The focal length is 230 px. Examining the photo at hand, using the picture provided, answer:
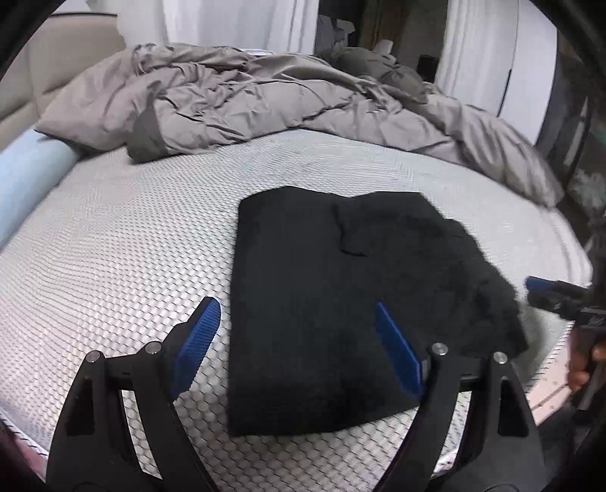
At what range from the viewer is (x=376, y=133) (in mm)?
688

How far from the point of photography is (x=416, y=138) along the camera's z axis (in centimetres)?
68.0

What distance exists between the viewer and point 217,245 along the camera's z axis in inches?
12.54

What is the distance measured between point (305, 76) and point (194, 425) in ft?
3.106

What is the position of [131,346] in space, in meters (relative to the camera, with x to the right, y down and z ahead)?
(-0.172, 0.114, 0.189)

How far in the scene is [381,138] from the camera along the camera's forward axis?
2.254 ft

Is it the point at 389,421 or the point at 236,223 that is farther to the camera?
the point at 236,223

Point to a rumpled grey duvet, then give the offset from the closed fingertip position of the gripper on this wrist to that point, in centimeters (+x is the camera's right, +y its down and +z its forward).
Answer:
(265,102), offset (-8.7, -46.5, 52.4)

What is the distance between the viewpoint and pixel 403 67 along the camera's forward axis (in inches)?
30.43

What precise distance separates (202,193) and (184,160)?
18.6 centimetres

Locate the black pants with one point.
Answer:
(341,295)

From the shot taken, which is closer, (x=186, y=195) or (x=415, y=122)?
(x=186, y=195)

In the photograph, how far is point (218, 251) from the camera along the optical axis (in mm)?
309

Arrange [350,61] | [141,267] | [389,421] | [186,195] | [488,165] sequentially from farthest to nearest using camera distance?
[350,61]
[488,165]
[186,195]
[141,267]
[389,421]

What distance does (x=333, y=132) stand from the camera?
71.1 cm

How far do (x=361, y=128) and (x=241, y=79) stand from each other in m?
0.483

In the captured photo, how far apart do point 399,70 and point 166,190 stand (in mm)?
1012

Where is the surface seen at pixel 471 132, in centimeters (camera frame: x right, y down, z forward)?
(63.5, -38.4, 60.4)

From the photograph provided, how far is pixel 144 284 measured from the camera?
0.251 m
